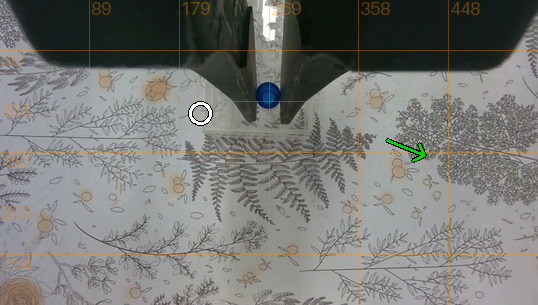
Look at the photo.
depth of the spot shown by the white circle That's 22.8 centimetres.
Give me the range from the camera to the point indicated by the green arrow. Maybe 22.4 centimetres.
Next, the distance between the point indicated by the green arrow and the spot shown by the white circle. ~18.8 centimetres
